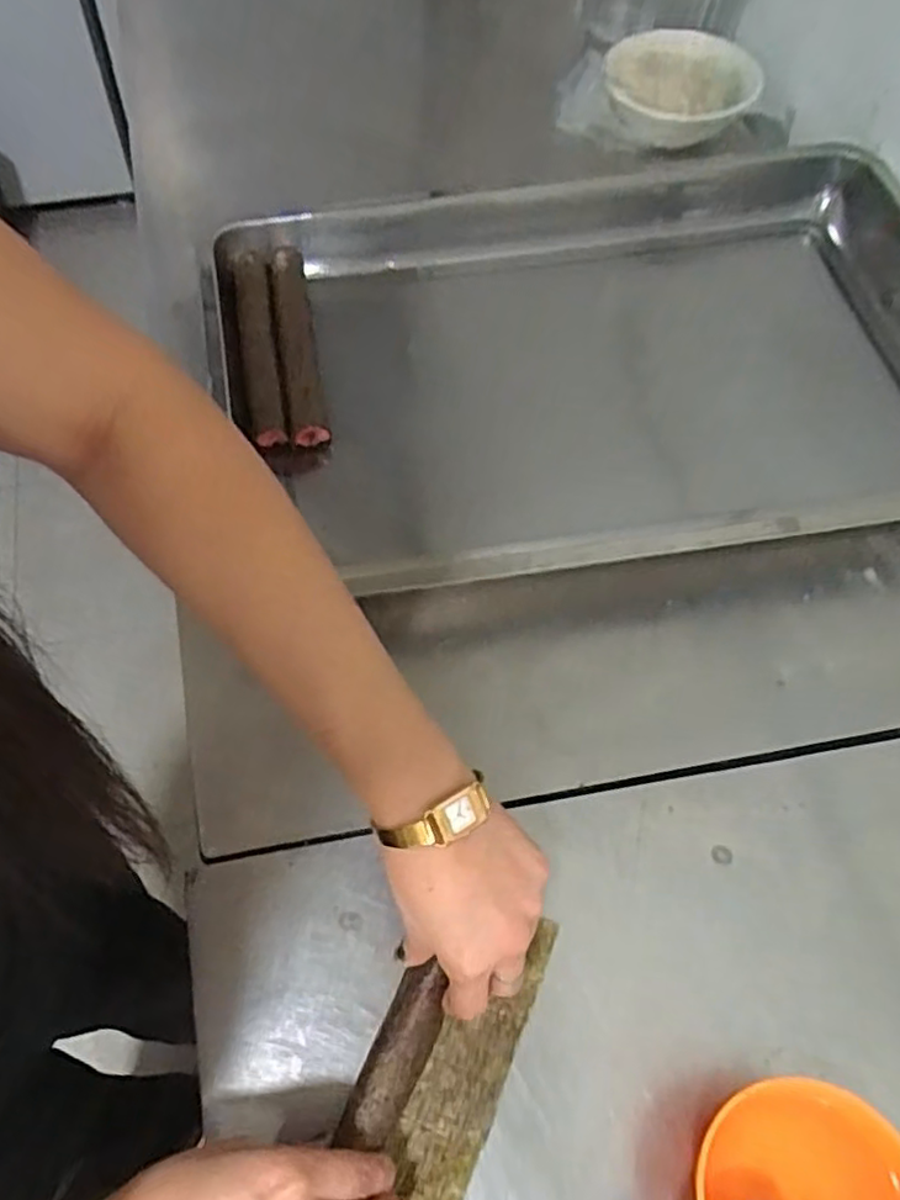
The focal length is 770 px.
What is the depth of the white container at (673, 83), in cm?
69.3
